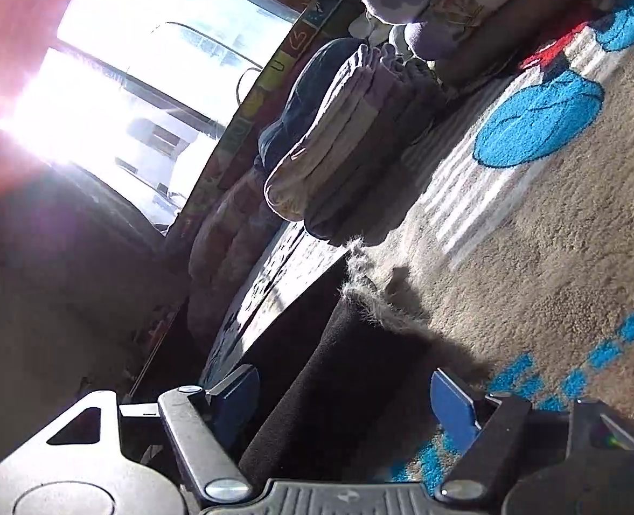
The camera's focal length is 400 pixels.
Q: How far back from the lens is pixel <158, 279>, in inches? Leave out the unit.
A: 86
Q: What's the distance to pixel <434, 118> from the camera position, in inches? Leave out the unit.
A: 16
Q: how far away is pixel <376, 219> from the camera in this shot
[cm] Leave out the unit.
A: 41
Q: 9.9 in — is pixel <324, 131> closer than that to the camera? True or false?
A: False.
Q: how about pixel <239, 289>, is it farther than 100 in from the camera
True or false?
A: False.
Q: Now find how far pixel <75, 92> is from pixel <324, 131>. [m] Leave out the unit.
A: 2.08
